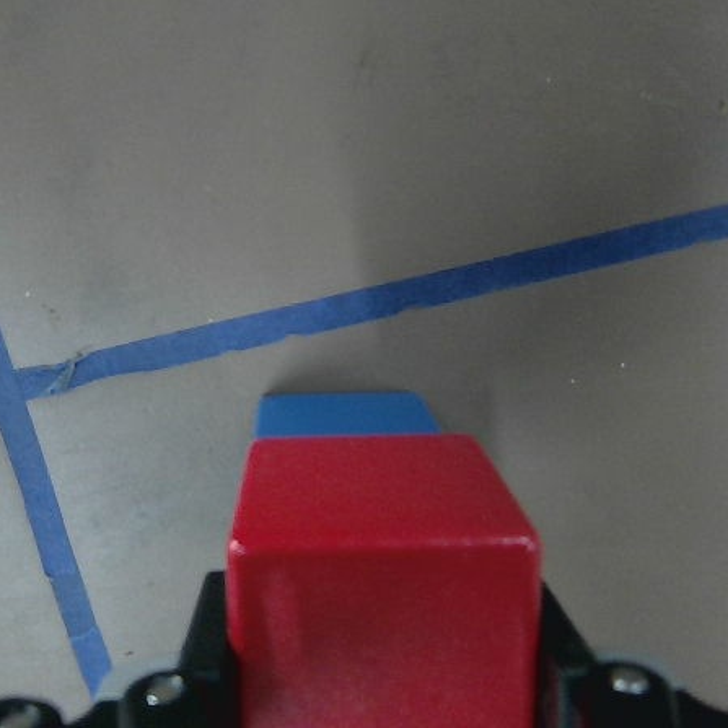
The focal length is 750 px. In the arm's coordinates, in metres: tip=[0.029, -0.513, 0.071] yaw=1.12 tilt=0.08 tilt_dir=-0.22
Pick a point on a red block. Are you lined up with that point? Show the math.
Red block: pixel (386, 590)
Going straight down, the gripper lands at: (349, 485)
Error right in the image ≈ -0.001 m
Error up in the image ≈ 0.027 m (as if seen from straight overhead; perspective puts the point's pixel below the landing spot)
Image right, in the arm's axes = (cos(yaw), sin(yaw)) = (cos(1.12), sin(1.12)) = (0.436, 0.900)
Image up, in the arm's axes = (-sin(yaw), cos(yaw)) = (-0.900, 0.436)
Move = error right · image right + error up · image up = -0.001 · (0.436, 0.900) + 0.027 · (-0.900, 0.436) = (-0.025, 0.011) m
Target = tip + move = (0.029, -0.513) + (-0.025, 0.011) = (0.004, -0.502) m
Length of the move = √((-0.025)² + 0.011²) = 0.027 m
Lined up (within 0.02 m)? 0.027 ≥ 0.02, so no
